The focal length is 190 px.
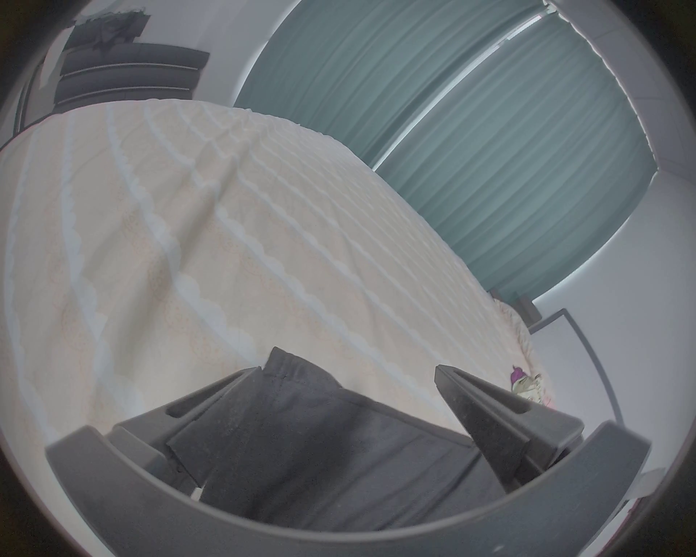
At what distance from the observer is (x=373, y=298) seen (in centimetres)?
25.3

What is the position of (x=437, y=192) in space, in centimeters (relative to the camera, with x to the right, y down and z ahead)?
(65.8, -63.6, 123.0)

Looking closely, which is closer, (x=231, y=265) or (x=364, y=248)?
(x=231, y=265)

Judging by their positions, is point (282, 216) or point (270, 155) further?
point (270, 155)

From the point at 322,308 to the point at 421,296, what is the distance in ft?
0.780

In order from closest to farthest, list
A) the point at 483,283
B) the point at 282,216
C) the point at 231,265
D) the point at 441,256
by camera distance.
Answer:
the point at 231,265 < the point at 282,216 < the point at 441,256 < the point at 483,283

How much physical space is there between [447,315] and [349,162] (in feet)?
2.363

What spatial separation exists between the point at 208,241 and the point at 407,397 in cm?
25.8

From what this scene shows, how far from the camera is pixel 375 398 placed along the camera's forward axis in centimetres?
16.0

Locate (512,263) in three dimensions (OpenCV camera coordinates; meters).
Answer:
(1.387, -0.124, 1.273)

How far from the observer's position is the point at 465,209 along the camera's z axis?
1215 millimetres

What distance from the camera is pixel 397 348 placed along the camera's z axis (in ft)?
0.728

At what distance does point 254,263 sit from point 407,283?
276mm

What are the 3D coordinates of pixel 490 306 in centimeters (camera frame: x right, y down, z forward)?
(78.1, 15.2, 87.4)

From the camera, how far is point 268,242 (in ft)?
0.635

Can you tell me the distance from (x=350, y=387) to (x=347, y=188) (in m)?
0.470

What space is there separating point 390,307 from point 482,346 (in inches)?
15.00

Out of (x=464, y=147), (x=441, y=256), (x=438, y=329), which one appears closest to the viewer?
(x=438, y=329)

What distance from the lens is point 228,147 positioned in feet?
0.811

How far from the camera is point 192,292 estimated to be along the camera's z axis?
0.376 ft

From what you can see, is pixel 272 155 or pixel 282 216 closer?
pixel 282 216

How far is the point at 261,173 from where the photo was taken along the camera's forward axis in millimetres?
265

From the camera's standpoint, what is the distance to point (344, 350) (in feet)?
0.569
